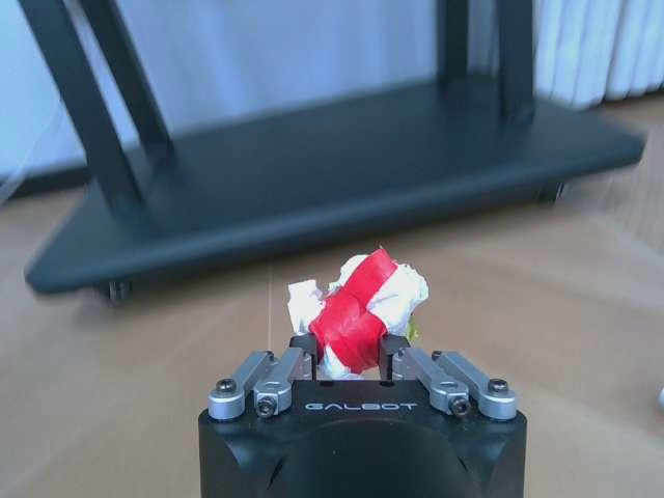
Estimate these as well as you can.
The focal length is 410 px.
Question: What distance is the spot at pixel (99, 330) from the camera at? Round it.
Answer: 47 cm

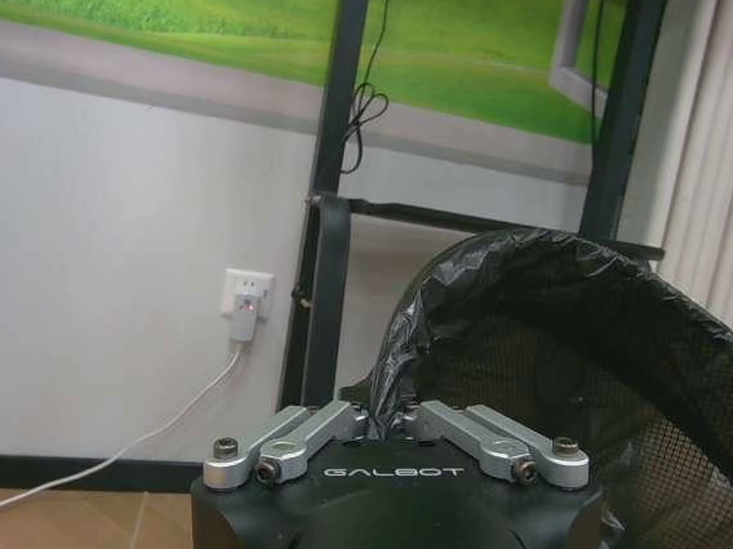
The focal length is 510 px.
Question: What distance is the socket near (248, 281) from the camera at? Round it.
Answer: 91 cm

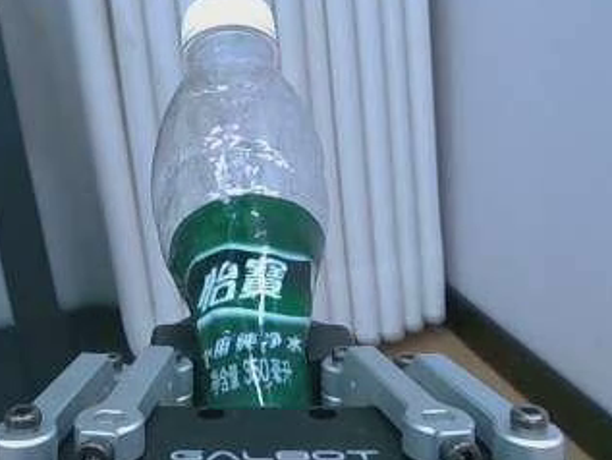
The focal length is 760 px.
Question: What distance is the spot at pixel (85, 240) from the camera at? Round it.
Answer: 93 cm

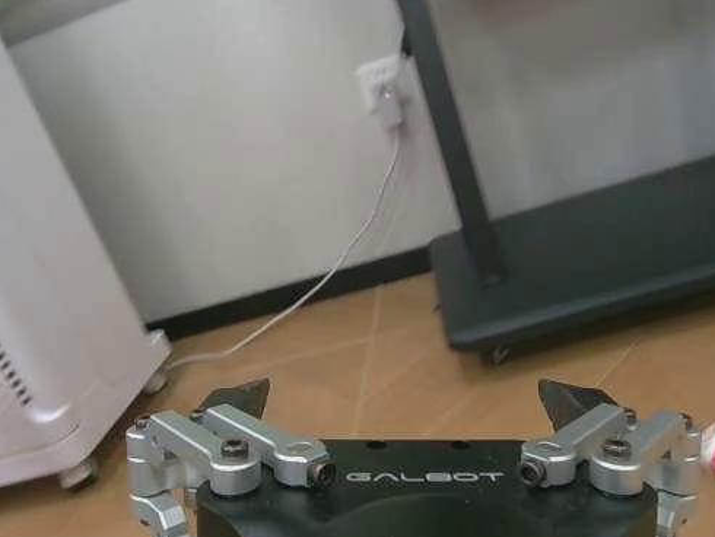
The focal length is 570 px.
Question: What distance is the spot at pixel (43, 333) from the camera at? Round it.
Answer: 81 cm

